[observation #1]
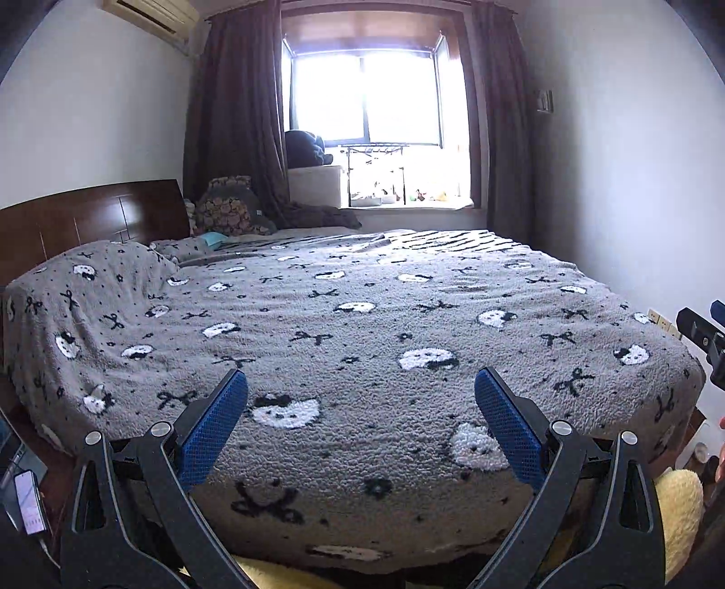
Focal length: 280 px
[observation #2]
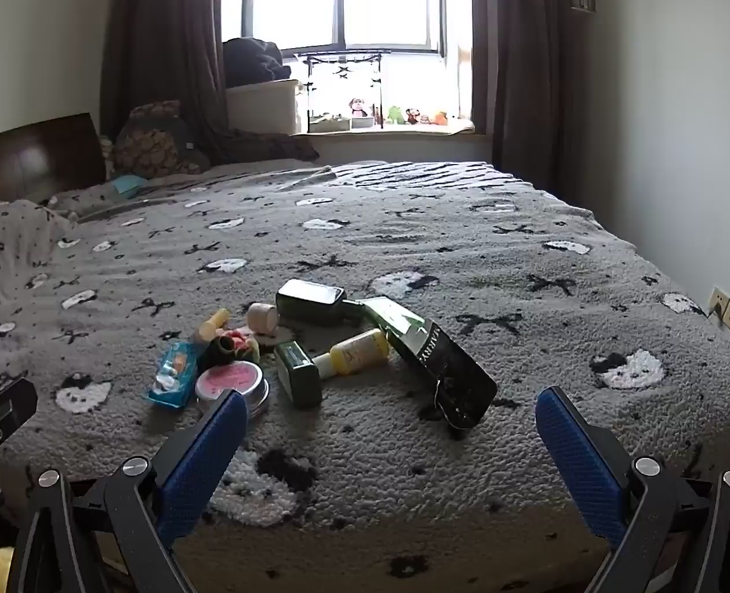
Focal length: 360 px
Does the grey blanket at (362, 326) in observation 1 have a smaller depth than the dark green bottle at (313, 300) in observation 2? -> no
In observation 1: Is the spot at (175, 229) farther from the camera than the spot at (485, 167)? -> no
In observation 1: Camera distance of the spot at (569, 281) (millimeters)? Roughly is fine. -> 700 millimeters
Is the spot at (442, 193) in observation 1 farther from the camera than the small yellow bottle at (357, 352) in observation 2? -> yes
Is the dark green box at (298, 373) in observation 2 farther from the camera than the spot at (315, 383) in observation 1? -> no
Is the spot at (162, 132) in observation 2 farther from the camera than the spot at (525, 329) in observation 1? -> yes
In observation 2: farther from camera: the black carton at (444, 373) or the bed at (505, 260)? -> the bed
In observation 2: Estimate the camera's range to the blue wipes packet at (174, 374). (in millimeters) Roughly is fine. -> 319 millimeters
